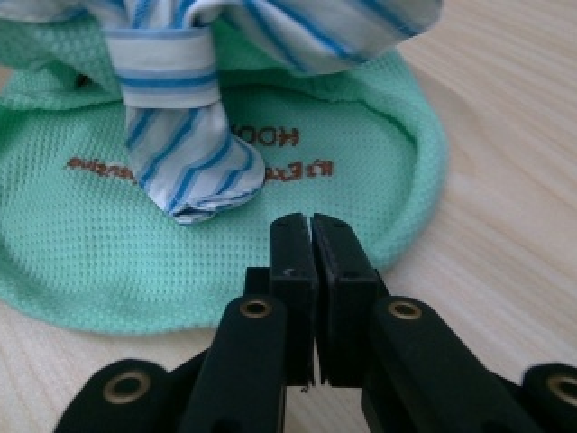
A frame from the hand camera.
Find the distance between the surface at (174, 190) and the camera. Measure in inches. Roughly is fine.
Looks like 5 inches.

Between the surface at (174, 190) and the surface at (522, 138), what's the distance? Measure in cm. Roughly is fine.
13 centimetres

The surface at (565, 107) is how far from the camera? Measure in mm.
Estimated at 161 millimetres.

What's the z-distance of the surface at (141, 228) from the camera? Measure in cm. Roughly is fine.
13 centimetres from the camera.

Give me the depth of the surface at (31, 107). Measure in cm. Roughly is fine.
15 centimetres from the camera.

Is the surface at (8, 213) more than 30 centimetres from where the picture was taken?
Nope

